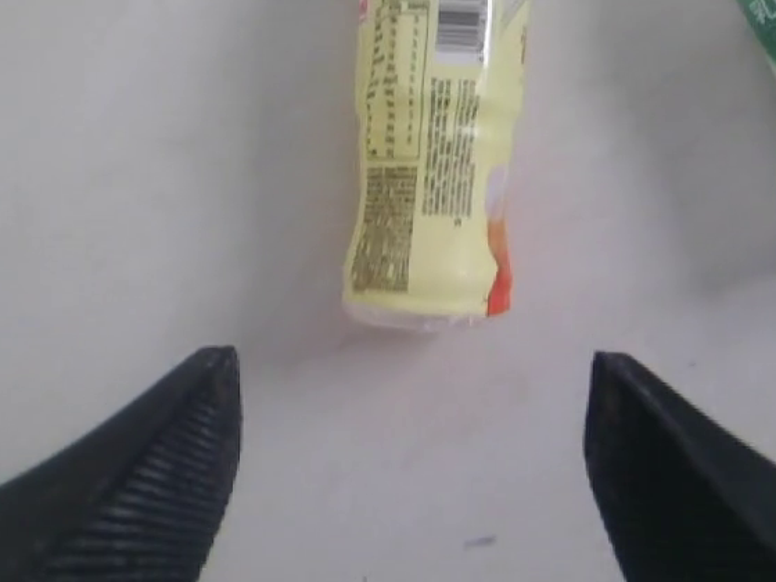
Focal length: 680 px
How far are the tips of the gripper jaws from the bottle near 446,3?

Something like 15.7 cm.

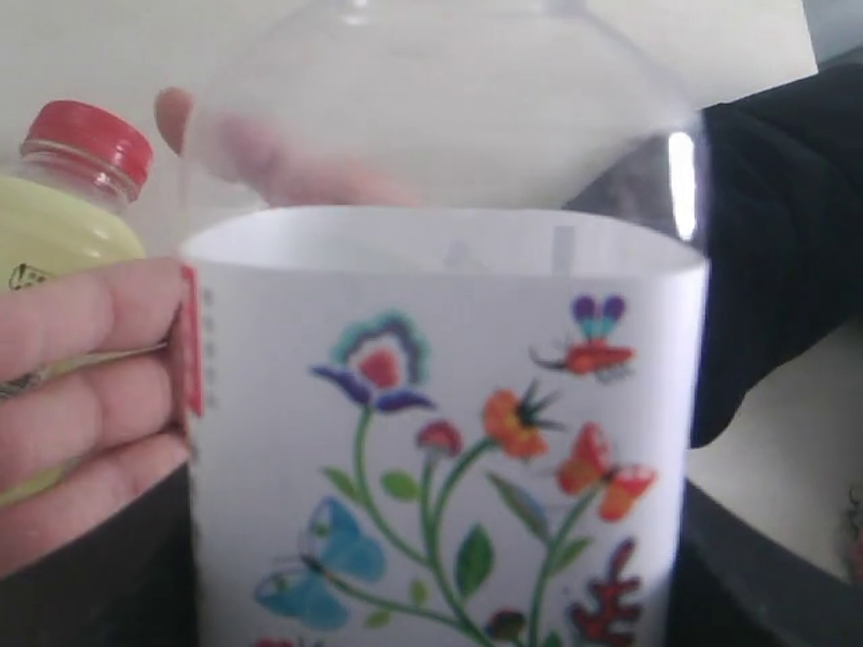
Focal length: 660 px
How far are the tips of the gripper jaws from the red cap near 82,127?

Something like 19.1 cm.

